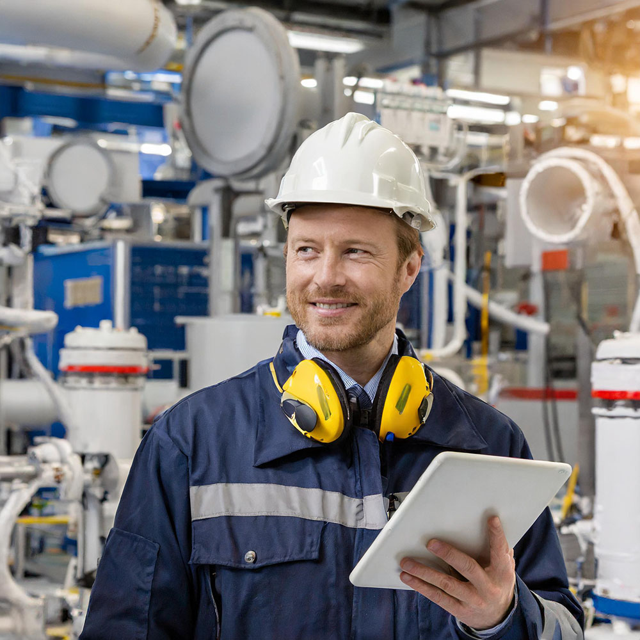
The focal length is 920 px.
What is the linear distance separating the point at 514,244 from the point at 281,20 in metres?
5.03

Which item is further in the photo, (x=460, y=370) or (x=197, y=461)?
(x=460, y=370)

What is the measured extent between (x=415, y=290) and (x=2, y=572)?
3141 mm

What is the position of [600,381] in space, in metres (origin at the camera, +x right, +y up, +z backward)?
(0.95, -0.21, -3.13)

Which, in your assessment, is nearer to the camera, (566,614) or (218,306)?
(566,614)

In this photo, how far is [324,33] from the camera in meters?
9.09

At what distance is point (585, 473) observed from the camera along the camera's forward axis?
4496mm

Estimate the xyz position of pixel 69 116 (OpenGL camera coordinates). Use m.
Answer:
(-1.91, 1.55, -7.02)

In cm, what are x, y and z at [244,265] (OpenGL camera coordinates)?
(-63, 46, -768)

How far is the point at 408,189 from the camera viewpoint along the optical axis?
1597 mm

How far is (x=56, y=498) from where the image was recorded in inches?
199

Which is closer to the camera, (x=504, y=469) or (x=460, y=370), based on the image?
(x=504, y=469)

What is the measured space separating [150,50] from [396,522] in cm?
363

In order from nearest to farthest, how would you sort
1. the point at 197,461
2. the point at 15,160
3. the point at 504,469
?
1. the point at 504,469
2. the point at 197,461
3. the point at 15,160

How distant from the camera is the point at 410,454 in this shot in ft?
4.94

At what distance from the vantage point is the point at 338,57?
14.7 ft

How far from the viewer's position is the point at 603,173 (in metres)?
3.73

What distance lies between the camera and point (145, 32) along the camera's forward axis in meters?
4.12

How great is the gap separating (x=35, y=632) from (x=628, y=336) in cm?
253

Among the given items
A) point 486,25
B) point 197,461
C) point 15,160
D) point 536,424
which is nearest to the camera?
point 197,461

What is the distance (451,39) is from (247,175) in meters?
5.68

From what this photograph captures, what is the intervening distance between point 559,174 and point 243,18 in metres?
1.55

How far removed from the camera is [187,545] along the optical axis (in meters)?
1.40
